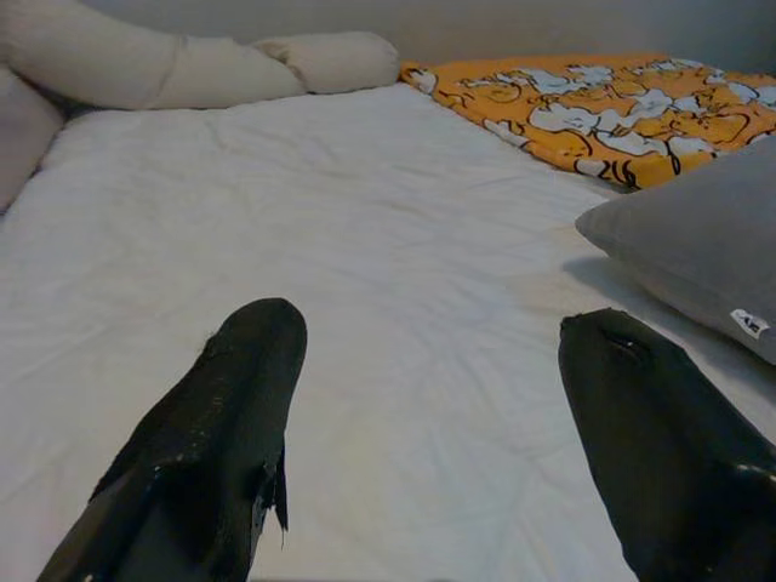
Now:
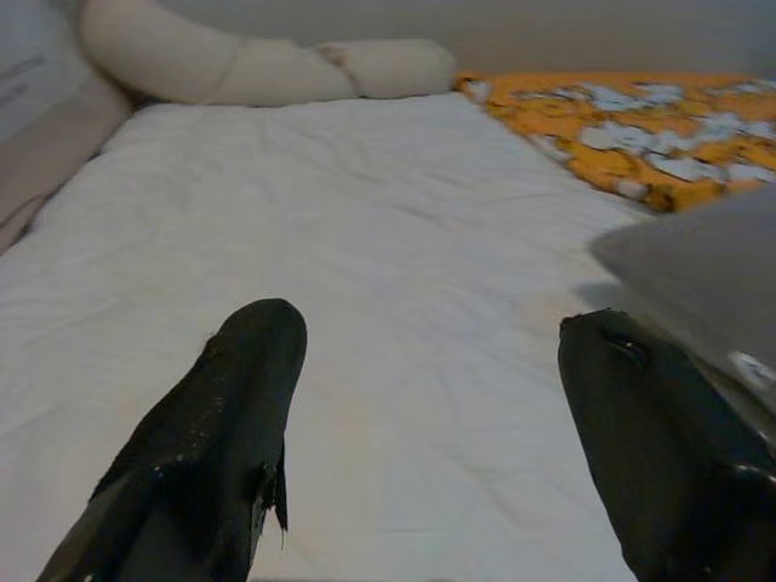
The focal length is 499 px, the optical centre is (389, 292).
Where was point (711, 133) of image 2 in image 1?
[645, 110]
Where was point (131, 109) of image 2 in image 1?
[63, 119]
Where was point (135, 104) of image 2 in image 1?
[66, 113]
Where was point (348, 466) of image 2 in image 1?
[398, 459]
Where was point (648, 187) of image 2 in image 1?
[604, 164]
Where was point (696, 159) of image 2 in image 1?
[639, 134]
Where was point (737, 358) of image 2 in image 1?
[732, 313]
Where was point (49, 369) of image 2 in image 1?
[56, 403]
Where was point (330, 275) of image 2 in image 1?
[327, 275]
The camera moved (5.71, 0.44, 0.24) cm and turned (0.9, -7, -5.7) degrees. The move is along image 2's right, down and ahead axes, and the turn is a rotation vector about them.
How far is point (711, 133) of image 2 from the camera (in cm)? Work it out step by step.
Same point in image 1: (645, 110)
Lens distortion: small
Without the rotation = (645, 110) rotated by (-0.9, 7, 5.7) degrees = (744, 136)
Parallax in x = 744 - 711 = 33 px
Pixels from centre = 744 - 389 = 355 px
Depth = (focal length * move right - pixels from centre * move ahead) / parallax = (499 * 5.71 - 355 * 0.24) / 33 = (2849.29 - 85.2) / 33 = 2764.09 / 33 = 83.8 cm
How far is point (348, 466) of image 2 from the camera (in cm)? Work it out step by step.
Same point in image 1: (398, 459)
Lens distortion: small
Without the rotation = (398, 459) rotated by (-0.9, 7, 5.7) degrees = (442, 472)
Parallax in x = 442 - 348 = 94 px
Pixels from centre = 442 - 389 = 53 px
Depth = (focal length * move right - pixels from centre * move ahead) / parallax = (499 * 5.71 - 53 * 0.24) / 94 = (2849.29 - 12.72) / 94 = 2836.57 / 94 = 30.2 cm
